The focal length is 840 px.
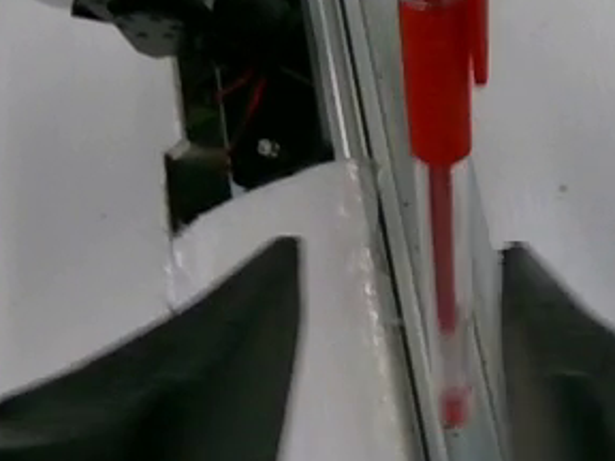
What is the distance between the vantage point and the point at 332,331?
46.9 centimetres

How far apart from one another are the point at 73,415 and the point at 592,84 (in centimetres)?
37.1

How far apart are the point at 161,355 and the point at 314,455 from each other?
0.383 m

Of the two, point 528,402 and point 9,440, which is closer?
point 9,440

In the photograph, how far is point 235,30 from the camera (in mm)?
481

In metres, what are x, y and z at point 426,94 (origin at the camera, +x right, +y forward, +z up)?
(0.018, 0.126, 0.021)

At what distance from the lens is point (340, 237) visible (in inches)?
18.62

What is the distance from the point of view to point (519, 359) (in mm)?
96

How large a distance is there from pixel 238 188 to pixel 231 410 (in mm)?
430

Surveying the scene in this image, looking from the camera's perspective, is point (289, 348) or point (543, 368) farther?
point (289, 348)

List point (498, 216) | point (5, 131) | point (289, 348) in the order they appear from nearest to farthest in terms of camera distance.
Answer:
point (289, 348)
point (498, 216)
point (5, 131)

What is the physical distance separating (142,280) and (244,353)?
477 millimetres

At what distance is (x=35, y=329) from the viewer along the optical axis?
2.050 feet

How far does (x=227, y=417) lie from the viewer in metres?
0.096

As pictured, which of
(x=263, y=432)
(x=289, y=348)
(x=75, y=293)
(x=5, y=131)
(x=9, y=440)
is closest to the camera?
(x=9, y=440)

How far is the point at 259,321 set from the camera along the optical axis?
111 millimetres

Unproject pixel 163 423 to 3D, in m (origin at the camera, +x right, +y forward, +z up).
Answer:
(-0.012, 0.076, -0.016)

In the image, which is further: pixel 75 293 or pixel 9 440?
pixel 75 293

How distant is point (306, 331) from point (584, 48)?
21.6 centimetres

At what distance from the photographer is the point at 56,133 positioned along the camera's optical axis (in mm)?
643

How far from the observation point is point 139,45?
1.511 ft

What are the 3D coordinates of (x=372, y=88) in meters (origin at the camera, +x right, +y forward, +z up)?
(0.039, 0.491, 0.084)

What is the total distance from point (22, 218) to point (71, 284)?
79 mm
